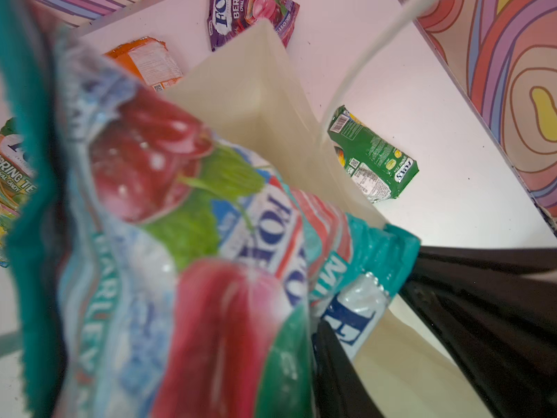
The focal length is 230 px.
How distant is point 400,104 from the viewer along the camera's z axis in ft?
1.357

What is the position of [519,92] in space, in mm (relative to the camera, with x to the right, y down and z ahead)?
(424, -191, 403)

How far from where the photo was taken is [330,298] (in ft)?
0.320

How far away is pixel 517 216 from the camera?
1.336 ft

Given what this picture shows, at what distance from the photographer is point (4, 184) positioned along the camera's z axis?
0.305 m

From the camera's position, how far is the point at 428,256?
0.098 metres

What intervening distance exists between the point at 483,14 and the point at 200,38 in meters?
0.489

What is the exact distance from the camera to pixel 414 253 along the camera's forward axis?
0.099 metres

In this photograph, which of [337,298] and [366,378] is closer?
[337,298]

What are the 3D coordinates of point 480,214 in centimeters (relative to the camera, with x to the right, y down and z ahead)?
(34.9, 0.9, 40.1)

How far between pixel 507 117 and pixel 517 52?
0.352ft

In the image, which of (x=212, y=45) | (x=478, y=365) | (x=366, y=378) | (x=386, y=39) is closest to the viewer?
(x=478, y=365)

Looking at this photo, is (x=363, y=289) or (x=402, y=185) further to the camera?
(x=402, y=185)

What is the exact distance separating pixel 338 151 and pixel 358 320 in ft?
0.965

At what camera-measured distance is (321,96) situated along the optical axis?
401 millimetres

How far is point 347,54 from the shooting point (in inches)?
16.41

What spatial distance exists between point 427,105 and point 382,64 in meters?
0.107

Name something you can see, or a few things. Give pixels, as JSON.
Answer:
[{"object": "red-and-teal glossy candy pouch", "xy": [196, 235]}]
